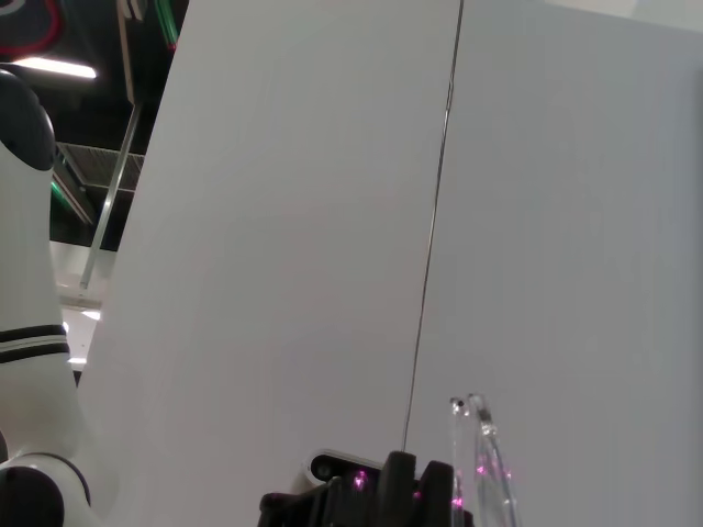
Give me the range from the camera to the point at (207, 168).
about 81.8 cm
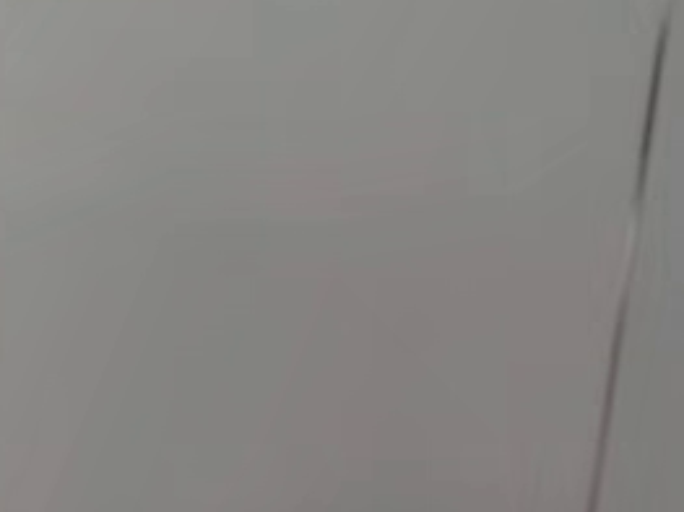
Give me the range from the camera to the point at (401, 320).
about 79.3 cm
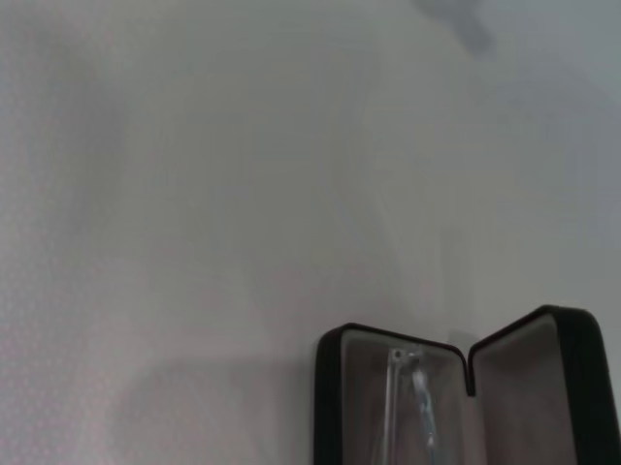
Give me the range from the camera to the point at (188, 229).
about 22.7 cm
